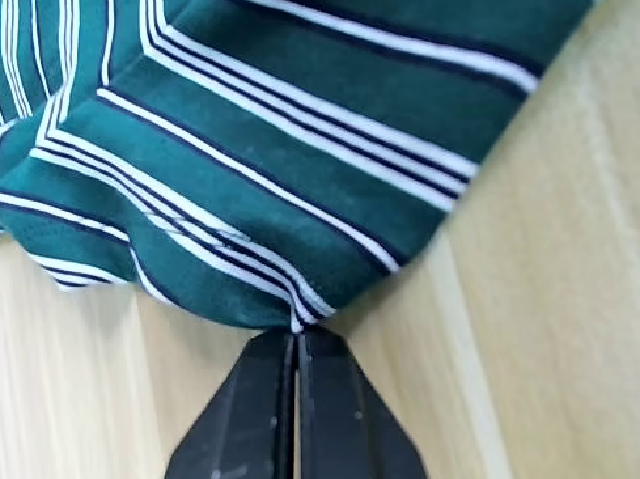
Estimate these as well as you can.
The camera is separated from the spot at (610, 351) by 0.077 m.
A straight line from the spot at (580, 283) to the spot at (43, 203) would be 0.135 m long.
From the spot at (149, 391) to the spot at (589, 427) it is 0.123 m.
